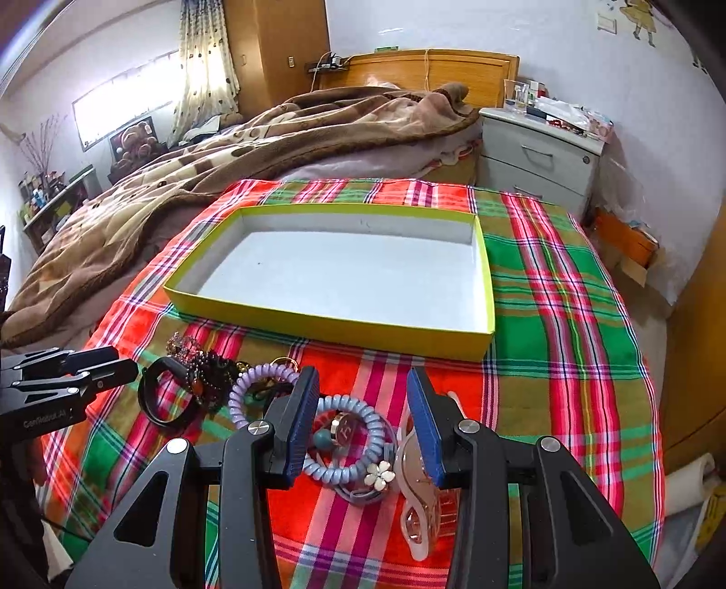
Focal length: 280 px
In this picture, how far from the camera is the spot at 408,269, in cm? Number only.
25

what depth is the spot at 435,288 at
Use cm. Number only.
23

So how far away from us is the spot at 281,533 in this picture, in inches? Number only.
4

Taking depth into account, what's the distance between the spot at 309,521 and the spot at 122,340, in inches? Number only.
10

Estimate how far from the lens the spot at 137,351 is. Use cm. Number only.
20

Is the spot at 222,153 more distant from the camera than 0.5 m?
yes

